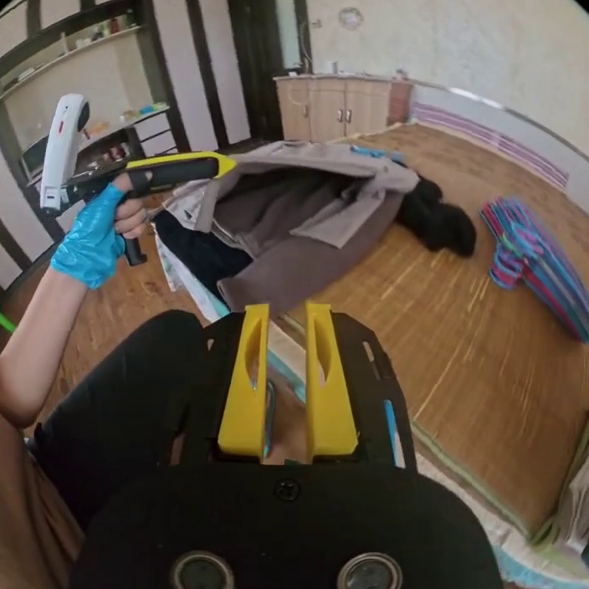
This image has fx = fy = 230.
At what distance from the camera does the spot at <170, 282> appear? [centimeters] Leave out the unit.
90.8
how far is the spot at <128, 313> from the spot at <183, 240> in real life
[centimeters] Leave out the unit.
103.4
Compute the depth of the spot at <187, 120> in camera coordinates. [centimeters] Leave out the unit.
230.9
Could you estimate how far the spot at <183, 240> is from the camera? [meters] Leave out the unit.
0.559
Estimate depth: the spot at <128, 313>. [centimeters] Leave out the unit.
123.0
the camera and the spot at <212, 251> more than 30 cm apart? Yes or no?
Yes
